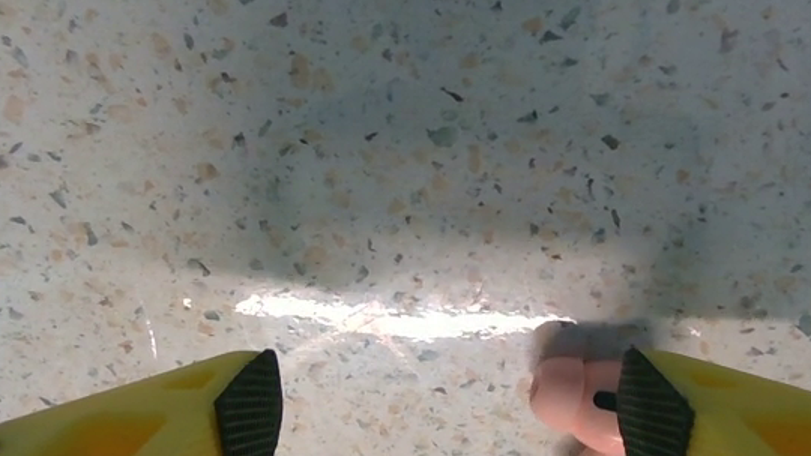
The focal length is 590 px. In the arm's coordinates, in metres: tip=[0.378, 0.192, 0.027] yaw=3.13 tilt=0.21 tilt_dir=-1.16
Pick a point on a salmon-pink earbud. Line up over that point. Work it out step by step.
Salmon-pink earbud: at (575, 396)
Going straight down, the gripper lands at: (455, 325)
Error right in the image ~ 0.021 m
Error up in the image ~ -0.007 m
Image right, in the arm's axes = (cos(yaw), sin(yaw)) = (cos(3.13), sin(3.13)) = (-1.000, 0.012)
Image up, in the arm's axes = (-sin(yaw), cos(yaw)) = (-0.012, -1.000)
Move = error right * image right + error up * image up = 0.021 * (-1.000, 0.012) + (-0.007) * (-0.012, -1.000) = (-0.021, 0.007) m
Target = tip + move = (0.378, 0.192) + (-0.021, 0.007) = (0.357, 0.199) m
Length of the move = sqrt((-0.021)**2 + 0.007**2) = 0.022 m
Already lined up (within 0.02 m)? 0.022 >= 0.02, so no
